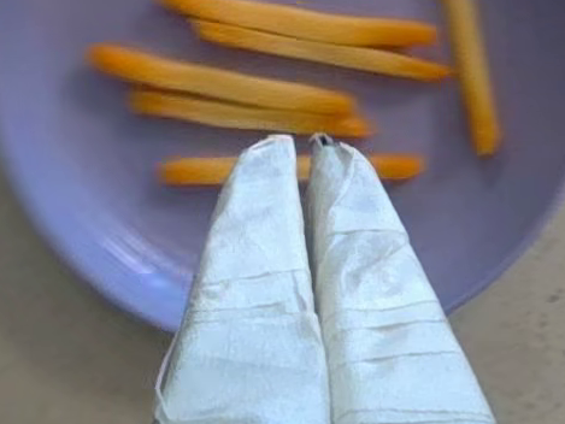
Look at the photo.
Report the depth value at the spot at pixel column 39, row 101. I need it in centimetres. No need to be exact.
27 centimetres
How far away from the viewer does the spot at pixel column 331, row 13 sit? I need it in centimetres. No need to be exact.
26 centimetres
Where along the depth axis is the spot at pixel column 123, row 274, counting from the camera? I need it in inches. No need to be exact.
11 inches
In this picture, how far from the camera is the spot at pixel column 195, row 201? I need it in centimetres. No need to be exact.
28 centimetres
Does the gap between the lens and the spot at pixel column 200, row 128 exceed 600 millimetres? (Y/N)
N
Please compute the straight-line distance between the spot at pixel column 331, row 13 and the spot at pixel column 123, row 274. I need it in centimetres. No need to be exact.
12 centimetres
